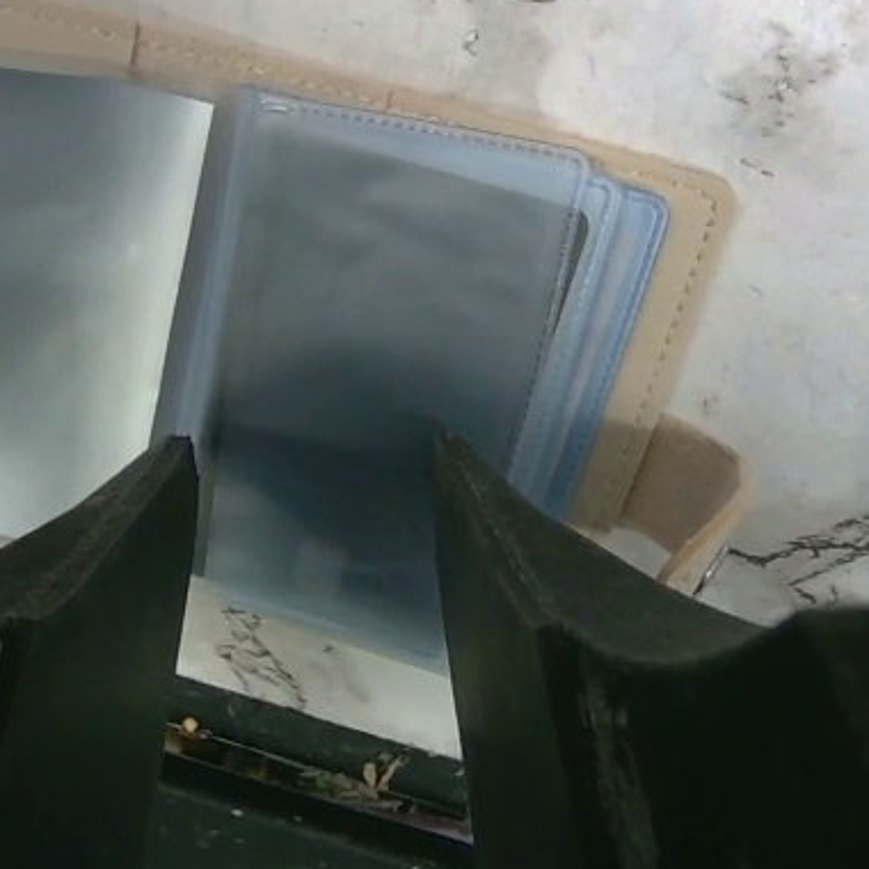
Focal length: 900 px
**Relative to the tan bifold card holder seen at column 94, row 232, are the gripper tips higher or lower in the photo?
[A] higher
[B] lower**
[B]

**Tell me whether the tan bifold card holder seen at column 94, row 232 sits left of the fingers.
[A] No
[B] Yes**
[B]

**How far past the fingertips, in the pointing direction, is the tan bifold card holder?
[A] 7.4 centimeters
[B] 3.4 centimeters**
[B]

